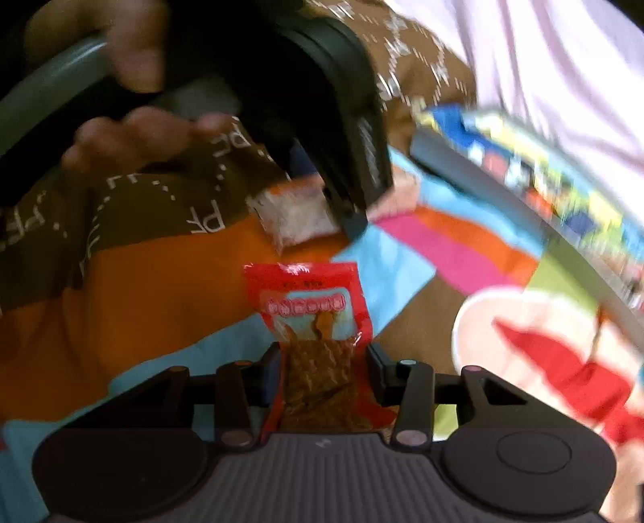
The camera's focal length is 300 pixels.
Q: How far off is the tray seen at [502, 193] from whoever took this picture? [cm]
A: About 22.8 cm.
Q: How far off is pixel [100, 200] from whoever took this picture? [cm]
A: About 14.6 cm.
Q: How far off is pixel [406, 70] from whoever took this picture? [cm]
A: About 28.0 cm.
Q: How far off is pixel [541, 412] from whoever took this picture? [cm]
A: About 5.5 cm.
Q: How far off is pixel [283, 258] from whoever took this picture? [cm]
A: About 21.1 cm.
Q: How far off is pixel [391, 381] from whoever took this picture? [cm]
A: About 10.0 cm.
